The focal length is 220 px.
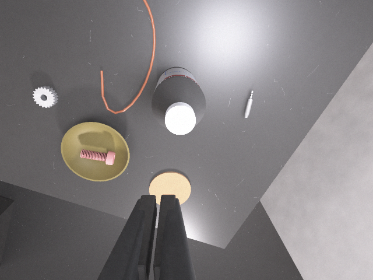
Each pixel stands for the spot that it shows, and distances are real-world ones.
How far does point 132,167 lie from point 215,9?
0.309 meters

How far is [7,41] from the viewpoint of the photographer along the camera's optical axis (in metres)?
0.339

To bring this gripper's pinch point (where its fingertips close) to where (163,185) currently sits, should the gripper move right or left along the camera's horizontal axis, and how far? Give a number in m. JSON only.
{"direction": "left", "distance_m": 0.033}

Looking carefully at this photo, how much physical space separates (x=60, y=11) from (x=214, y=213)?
0.461 meters

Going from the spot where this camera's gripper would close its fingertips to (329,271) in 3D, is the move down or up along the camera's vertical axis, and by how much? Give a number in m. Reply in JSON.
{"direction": "down", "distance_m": 0.286}

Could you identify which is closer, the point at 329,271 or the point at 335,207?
the point at 329,271

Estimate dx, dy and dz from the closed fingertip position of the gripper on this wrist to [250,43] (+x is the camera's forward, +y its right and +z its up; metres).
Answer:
(0.256, 0.115, 0.186)

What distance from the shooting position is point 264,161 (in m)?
0.450

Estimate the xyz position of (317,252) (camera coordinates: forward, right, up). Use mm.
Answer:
(584, 342, -294)

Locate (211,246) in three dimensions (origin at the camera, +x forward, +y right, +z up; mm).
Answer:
(1432, 162, -677)

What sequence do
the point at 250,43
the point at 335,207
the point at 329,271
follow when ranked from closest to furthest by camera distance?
1. the point at 250,43
2. the point at 329,271
3. the point at 335,207

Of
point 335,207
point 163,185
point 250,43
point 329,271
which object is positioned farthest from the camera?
point 335,207

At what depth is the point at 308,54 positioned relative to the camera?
1.221ft

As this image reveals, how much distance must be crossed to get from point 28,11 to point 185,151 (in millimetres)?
327

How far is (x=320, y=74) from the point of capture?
38.6cm

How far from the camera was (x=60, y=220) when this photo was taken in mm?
1282

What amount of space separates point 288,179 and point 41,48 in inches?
30.65

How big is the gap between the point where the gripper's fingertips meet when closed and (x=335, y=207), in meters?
0.645

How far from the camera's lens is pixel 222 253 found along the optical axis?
146.5 cm

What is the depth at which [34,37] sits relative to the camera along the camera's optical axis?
1.112ft

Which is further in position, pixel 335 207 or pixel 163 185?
pixel 335 207

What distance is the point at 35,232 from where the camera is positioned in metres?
1.305

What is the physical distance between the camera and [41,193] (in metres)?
1.202

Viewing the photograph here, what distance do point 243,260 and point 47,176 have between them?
1458 mm

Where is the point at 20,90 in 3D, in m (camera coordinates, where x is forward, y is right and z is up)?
(0.368, -0.273, 0.082)

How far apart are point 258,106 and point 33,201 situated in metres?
1.321
